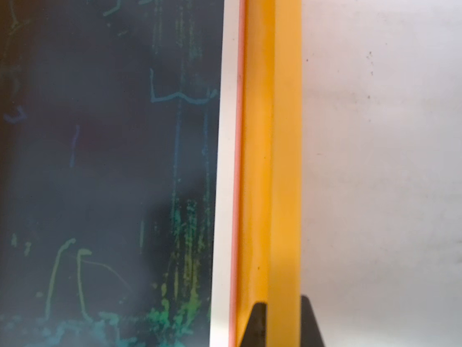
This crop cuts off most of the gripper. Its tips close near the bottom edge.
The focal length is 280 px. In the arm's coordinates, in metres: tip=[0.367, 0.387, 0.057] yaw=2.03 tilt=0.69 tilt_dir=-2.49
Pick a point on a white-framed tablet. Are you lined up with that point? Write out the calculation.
White-framed tablet: pixel (70, 315)
Going straight down, the gripper lands at: (285, 299)
Offset right in the picture ≈ -0.105 m
Offset up in the picture ≈ -0.009 m
Picture right, in the arm's axes = (cos(yaw), sin(yaw)) = (cos(2.03), sin(2.03)) = (-0.443, 0.896)
Picture up, in the arm's axes = (-sin(yaw), cos(yaw)) = (-0.896, -0.443)
Move = offset right × picture right + offset up × picture up = -0.105 × (-0.443, 0.896) + (-0.009) × (-0.896, -0.443) = (0.055, -0.090) m
New position = tip + move = (0.367, 0.387) + (0.055, -0.090) = (0.422, 0.297) m
Length of the move = √(0.055² + (-0.090)²) = 0.105 m
Lined up (within 0.02 m)? 0.105 ≥ 0.02, so no
